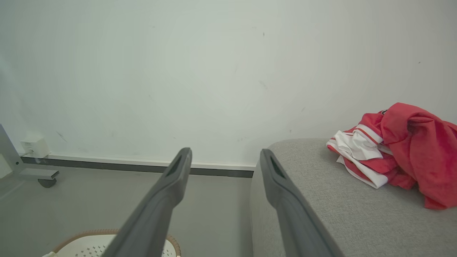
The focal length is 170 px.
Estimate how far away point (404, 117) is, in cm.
24.6
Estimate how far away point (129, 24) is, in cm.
56.0
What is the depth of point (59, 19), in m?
0.56
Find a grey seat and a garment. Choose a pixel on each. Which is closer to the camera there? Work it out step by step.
Grey seat: at (378, 221), depth ≈ 23.3 cm
Garment: at (400, 142), depth ≈ 26.5 cm
Comparison: 23.3 < 26.5
Closer to the camera: grey seat
